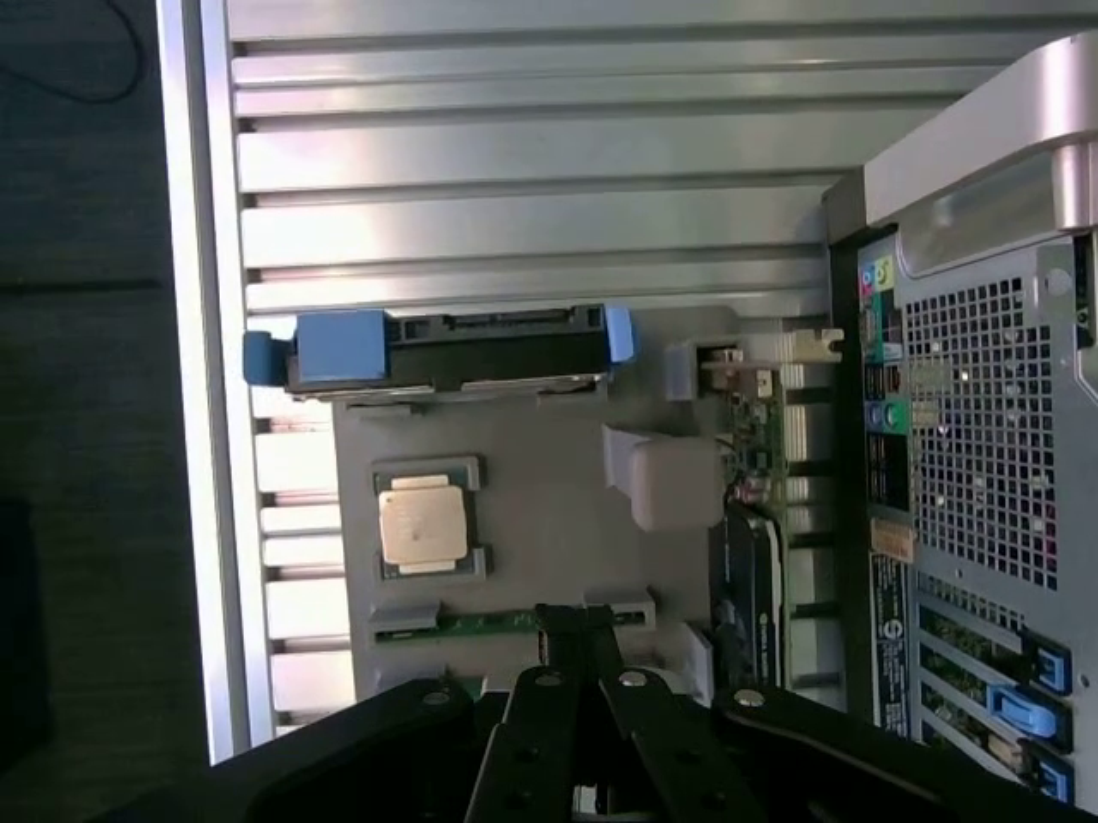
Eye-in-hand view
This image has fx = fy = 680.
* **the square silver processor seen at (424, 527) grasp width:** 4.3 cm.
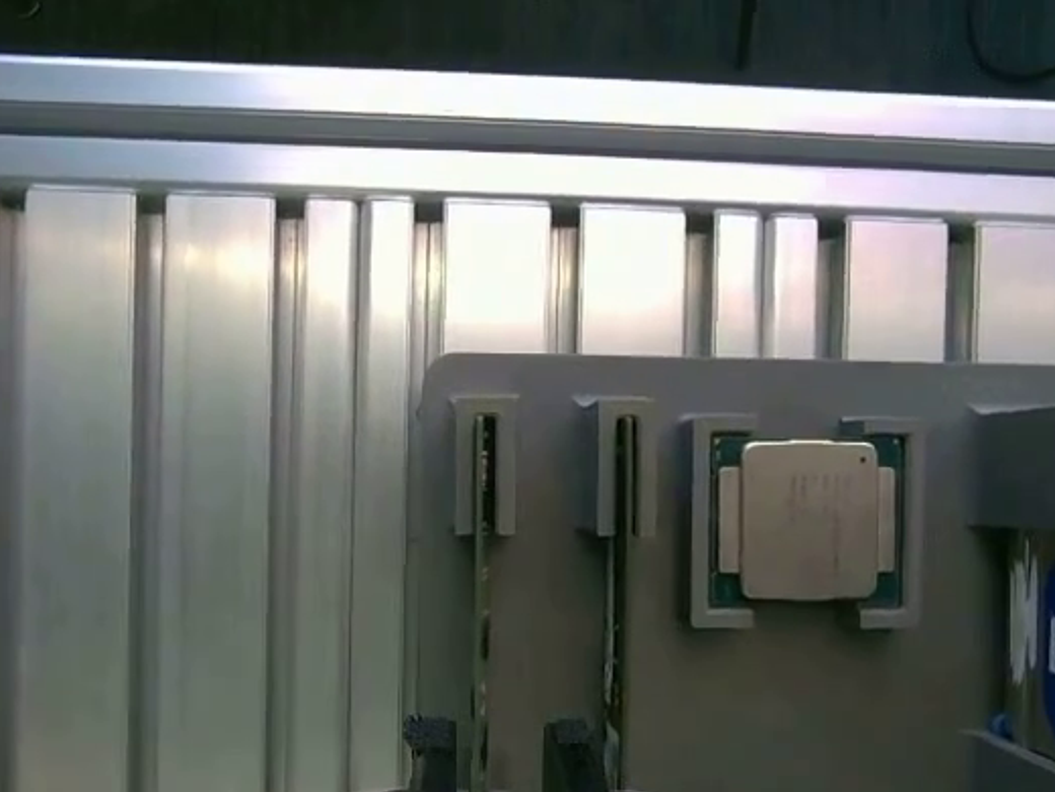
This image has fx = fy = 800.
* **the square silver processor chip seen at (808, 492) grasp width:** 3.9 cm.
